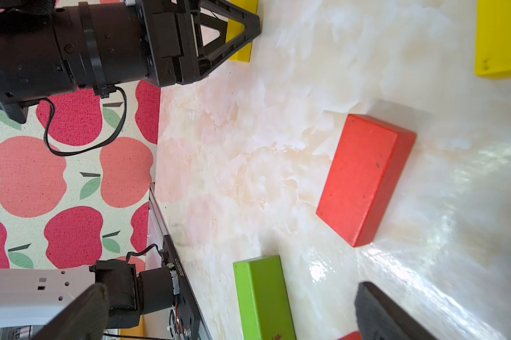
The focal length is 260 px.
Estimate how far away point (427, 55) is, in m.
0.117
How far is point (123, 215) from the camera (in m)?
0.723
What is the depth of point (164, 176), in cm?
56.5
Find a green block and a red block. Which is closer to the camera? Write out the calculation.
Green block: at (269, 332), depth ≈ 18.7 cm
Red block: at (374, 146), depth ≈ 12.4 cm
Comparison: 12.4 < 18.7
Answer: red block
